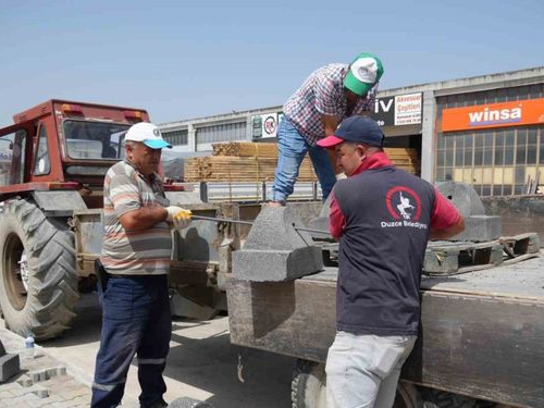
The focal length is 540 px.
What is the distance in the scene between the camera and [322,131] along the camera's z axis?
409cm

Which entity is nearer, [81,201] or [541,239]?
[541,239]

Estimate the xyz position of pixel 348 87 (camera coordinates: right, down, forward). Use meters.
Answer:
(0.53, -0.80, 3.69)

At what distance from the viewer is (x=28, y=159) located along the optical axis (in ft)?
21.0

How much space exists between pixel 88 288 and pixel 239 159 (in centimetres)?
1123

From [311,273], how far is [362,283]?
2.54 ft

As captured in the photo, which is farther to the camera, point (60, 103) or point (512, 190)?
point (512, 190)

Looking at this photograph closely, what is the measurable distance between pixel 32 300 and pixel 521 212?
4.51 meters

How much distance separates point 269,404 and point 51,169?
3625mm

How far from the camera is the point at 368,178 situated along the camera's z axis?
2336 millimetres

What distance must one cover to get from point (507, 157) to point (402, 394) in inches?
874

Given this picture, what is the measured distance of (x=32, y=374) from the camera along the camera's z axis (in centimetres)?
427

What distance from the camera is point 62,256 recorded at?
17.0 ft

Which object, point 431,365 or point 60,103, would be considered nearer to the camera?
point 431,365

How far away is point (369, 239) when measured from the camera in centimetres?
226

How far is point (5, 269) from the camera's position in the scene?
5997 millimetres

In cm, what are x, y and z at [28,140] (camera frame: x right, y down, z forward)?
(-284, -74, 640)

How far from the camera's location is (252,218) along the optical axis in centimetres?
493

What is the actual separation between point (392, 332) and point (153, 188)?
6.60 feet

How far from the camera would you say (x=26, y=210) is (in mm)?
5425

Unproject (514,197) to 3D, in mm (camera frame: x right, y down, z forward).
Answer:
(1997, -54, 4371)

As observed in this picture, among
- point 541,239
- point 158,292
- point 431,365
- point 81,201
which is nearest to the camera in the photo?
point 431,365

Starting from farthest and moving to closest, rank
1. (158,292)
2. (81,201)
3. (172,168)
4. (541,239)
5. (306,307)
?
(172,168)
(81,201)
(541,239)
(158,292)
(306,307)
